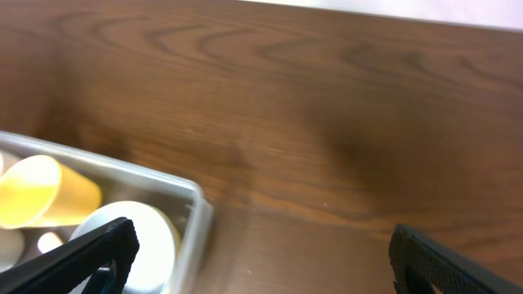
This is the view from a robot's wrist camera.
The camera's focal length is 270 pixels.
With the gripper as reference, the white bowl at (157, 233) sits to the left.
Depth-wise, along the approach, the white bowl at (157, 233) lies in front of the fingers by 17 cm.
